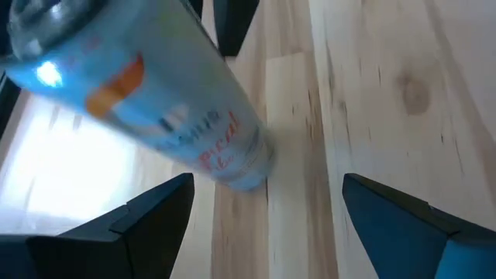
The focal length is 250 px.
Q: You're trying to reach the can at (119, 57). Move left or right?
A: Left
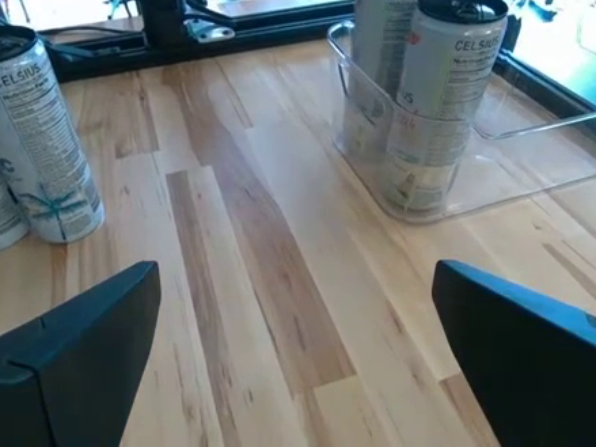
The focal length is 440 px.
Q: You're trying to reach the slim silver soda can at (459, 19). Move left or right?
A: Right
